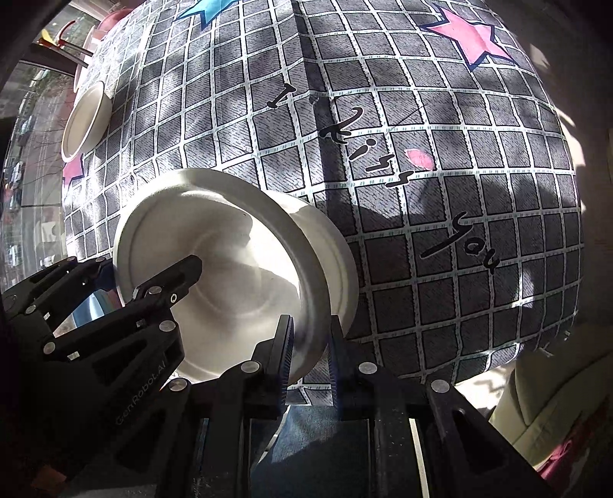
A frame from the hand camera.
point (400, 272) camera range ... 18.2 centimetres.
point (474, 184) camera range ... 16.0 centimetres.
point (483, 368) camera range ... 17.4 centimetres.
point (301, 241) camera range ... 9.1 centimetres.
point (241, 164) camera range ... 18.7 centimetres.
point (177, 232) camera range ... 12.9 centimetres.
